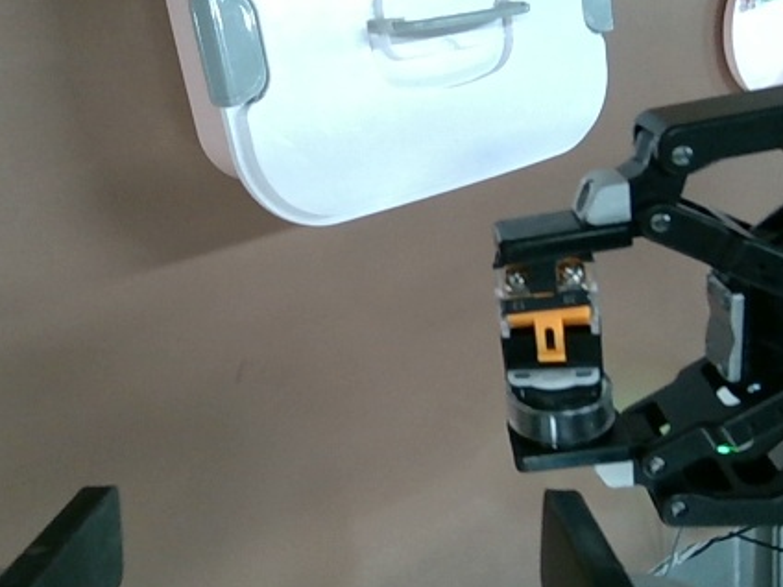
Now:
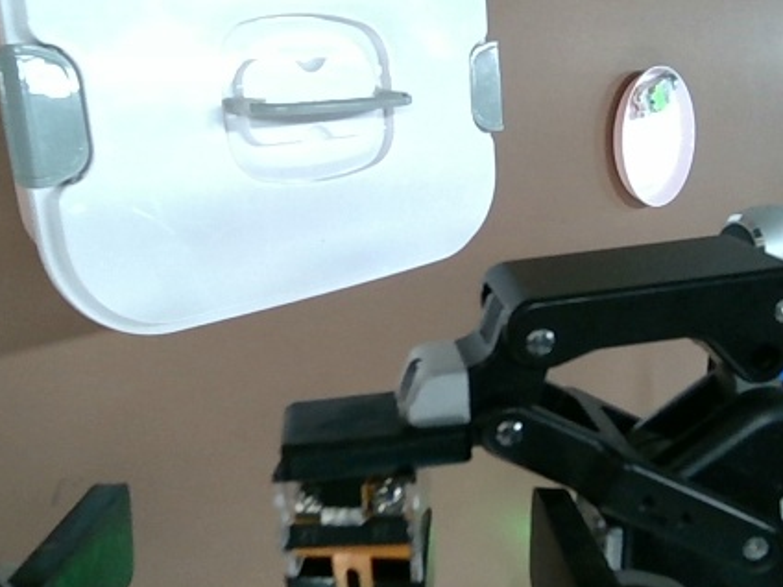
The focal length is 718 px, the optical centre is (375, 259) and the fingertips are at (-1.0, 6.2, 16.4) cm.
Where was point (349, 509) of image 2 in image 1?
[545, 285]
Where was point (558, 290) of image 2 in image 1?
[694, 119]
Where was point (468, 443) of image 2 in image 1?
[630, 234]
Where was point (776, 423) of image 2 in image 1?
out of view
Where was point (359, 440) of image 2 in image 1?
[552, 234]
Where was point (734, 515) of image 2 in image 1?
out of view
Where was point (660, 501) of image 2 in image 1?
[770, 266]
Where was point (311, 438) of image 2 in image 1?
[519, 236]
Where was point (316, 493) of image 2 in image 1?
[522, 276]
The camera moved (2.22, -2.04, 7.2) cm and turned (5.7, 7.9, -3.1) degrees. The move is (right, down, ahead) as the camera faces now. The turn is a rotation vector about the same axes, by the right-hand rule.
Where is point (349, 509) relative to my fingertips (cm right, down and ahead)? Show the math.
Same point in image 1: (545, 285)
Lens distortion: small
Without the rotation = (545, 285) rotated by (-5.7, -7.9, 3.1) degrees = (441, 362)
Disparity in y = 362 − 509 = -147 px
Pixels from centre = 362 − 259 = 103 px
Depth = (focal length × move down − pixels from centre × move ahead) / disparity = (718 × (-2.04) − 103 × 7.2) / (-147) = (-1464.72 − 741.6) / (-147) = -2206.32 / (-147) = 15.0 cm
Right of the camera = (x − centre x) × depth / focal length = (349 − 375) × 15.0 / 718 = -0.5 cm
Down from the camera = (y − centre y) × depth / focal length = (509 − 259) × 15.0 / 718 = 5.2 cm
From the fingertips = (right, down, depth) − fingertips = (-0.5, 5.2, 15.0) − (-1.0, 6.2, 16.4) = (0.5, -1.0, -1.4) cm
Would closing now pinch that exact spot? maybe
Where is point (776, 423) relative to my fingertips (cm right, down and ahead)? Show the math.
Same point in image 1: out of view, so can't triangulate
Depth ≈ 16.8 cm
Right of the camera = (x − centre x) × depth / focal length = (776 − 375) × 16.8 / 718 = 9.4 cm
Down from the camera = (y − centre y) × depth / focal length = (423 − 259) × 16.8 / 718 = 3.8 cm
From the fingertips = (right, down, depth) − fingertips = (9.4, 3.8, 16.8) − (-1.0, 6.2, 16.4) = (10.4, -2.4, 0.4) cm
Would closing now pinch that exact spot? no
